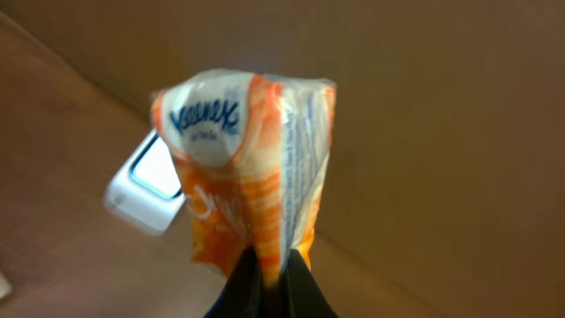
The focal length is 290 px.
Please report the distance between the lens and the point at (531, 294).
17.1 in.
Guess how far the point at (544, 79) is from the lens.
9.9 in.
Ranking the point at (248, 110) and the point at (109, 87) by distance from the camera, which comes out farther?
The point at (109, 87).
Who is nearer to the camera, the point at (516, 93) or the point at (18, 185)?
The point at (516, 93).
How far off is the point at (273, 127) from whoever took this picture?
2.8 in.
Can you estimate how far the point at (544, 79) is from the point at (248, 110)?
12.1 in.
